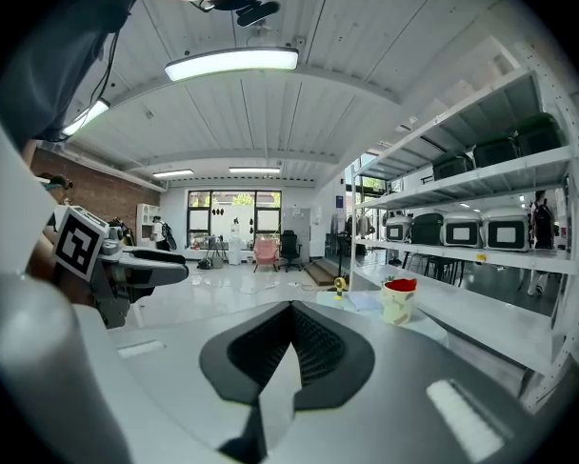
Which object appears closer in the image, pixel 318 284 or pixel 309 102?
pixel 309 102

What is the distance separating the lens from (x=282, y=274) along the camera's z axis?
3539 millimetres

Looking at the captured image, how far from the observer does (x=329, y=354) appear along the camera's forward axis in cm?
6.2

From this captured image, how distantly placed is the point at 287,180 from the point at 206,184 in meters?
2.88

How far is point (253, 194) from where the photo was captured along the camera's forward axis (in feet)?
16.20

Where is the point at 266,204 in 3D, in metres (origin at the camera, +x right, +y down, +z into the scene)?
(-0.818, -0.965, 4.940)

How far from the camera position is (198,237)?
4682mm

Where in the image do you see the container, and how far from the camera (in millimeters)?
(397, 299), 573 millimeters

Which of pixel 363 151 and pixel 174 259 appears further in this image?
pixel 363 151

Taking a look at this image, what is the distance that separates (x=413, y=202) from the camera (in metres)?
1.23

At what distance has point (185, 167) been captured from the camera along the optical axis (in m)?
3.48

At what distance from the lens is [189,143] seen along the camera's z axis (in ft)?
7.83

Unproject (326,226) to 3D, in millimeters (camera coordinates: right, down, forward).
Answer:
(1254, -197, 4813)

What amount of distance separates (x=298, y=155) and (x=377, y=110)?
6.062ft

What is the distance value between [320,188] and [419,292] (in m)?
4.29

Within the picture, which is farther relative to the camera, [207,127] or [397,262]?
[397,262]

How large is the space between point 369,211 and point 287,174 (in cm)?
342.2

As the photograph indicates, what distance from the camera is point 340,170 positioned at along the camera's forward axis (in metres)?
3.26
